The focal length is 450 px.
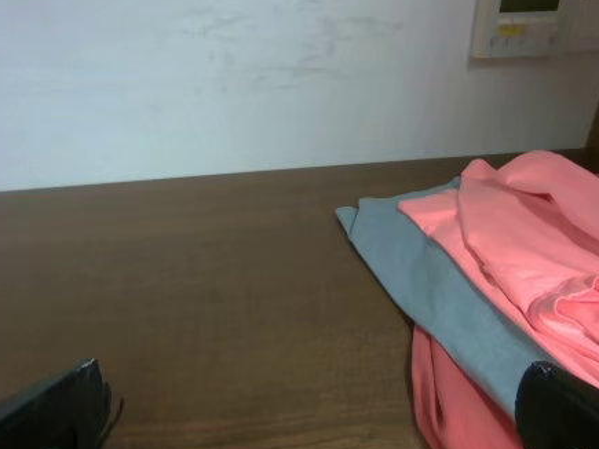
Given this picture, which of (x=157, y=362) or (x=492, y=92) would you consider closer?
(x=157, y=362)

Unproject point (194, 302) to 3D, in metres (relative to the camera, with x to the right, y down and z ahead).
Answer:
(-0.090, 0.067, 0.387)

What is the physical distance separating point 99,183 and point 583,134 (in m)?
0.714

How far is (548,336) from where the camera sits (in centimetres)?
29.3

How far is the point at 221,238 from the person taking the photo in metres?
0.474

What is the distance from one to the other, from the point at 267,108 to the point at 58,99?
0.256 meters

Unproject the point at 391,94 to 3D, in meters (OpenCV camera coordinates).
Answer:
(0.125, -0.176, 0.599)

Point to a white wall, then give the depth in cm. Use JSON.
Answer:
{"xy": [150, 68], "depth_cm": 54.4}

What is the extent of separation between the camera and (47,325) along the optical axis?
36.8cm

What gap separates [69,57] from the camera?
0.527 metres

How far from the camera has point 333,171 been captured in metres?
0.622

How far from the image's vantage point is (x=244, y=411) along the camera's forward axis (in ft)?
0.948

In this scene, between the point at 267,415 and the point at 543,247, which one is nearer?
the point at 267,415

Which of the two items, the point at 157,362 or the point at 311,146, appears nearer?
the point at 157,362

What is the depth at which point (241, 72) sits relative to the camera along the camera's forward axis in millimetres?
560

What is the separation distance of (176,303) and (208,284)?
0.112ft

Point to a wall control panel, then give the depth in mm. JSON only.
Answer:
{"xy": [548, 6], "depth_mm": 557}

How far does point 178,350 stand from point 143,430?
0.067 m

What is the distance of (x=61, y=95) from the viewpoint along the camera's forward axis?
0.546 metres
